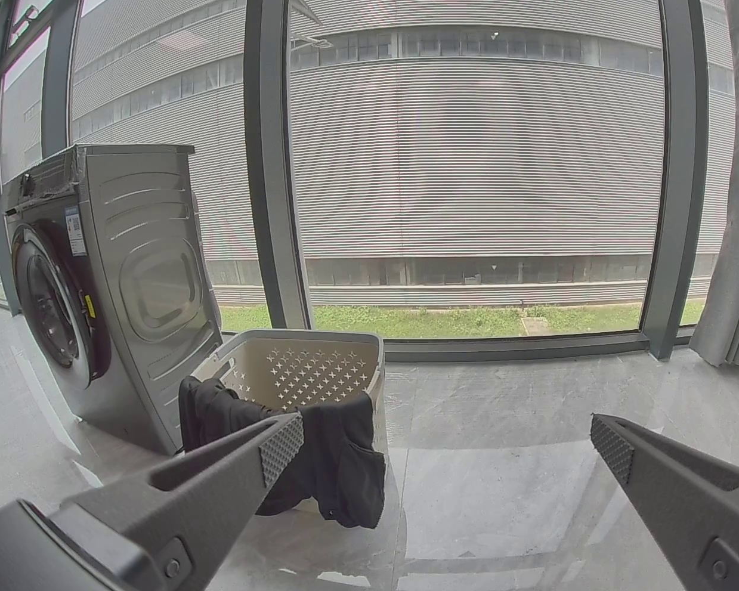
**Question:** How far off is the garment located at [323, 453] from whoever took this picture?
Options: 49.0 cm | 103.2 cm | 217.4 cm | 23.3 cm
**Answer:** 49.0 cm

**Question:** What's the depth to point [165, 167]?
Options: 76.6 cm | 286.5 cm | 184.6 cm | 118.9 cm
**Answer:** 76.6 cm

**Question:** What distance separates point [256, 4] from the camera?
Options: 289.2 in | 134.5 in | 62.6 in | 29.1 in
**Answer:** 29.1 in

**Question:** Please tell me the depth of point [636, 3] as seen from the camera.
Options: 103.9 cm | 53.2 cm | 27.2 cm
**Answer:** 53.2 cm

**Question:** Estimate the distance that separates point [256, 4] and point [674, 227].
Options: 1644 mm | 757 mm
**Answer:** 1644 mm

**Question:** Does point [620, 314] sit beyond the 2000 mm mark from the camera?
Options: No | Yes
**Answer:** No

